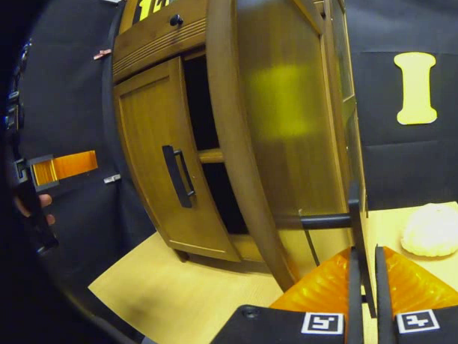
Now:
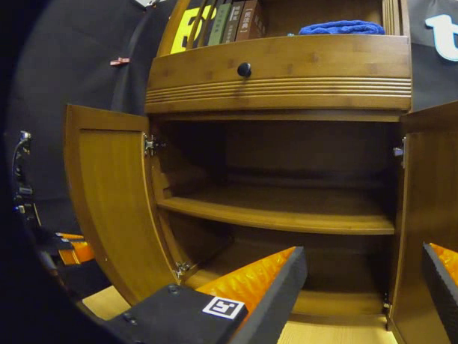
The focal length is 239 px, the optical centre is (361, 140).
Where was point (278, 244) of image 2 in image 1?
hidden
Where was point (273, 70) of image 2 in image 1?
[199, 12]
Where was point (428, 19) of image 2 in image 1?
out of view
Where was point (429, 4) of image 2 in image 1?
out of view
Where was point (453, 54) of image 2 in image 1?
out of view
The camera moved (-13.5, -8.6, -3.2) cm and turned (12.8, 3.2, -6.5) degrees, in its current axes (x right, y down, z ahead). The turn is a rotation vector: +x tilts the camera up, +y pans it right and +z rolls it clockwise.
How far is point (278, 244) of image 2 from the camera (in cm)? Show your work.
Same point in image 1: hidden, so can't triangulate
Estimated depth: about 73.8 cm
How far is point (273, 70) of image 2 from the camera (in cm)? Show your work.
Same point in image 1: (199, 12)
Lens distortion: too large to triangulate
Estimated depth: about 36.9 cm
